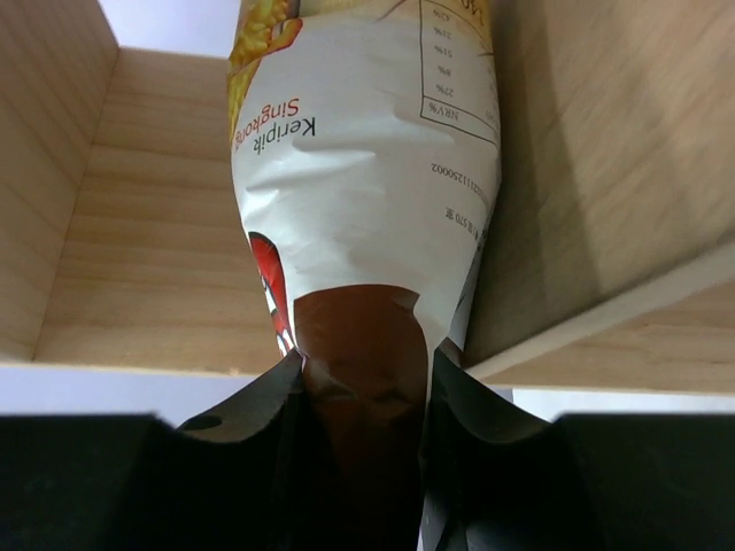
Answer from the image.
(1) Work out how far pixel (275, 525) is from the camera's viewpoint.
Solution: Approximately 6.9 cm
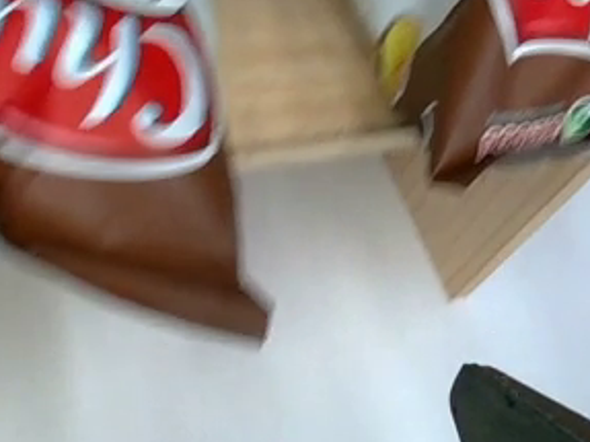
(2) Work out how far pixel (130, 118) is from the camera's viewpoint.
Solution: Approximately 22.1 cm
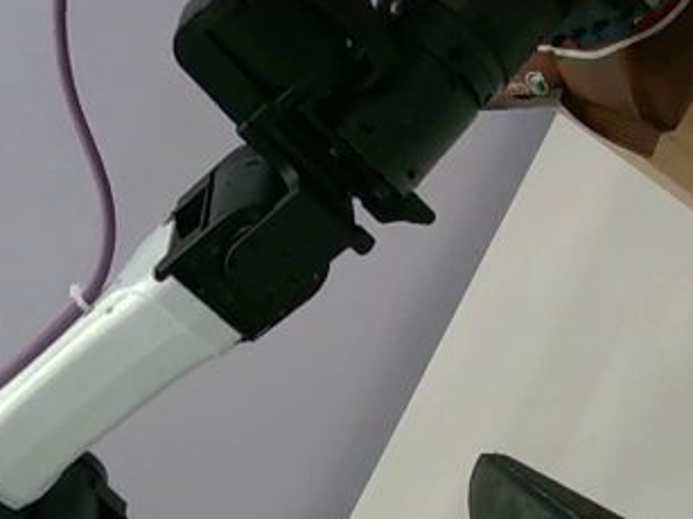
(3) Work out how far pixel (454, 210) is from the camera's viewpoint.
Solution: Approximately 104.5 cm
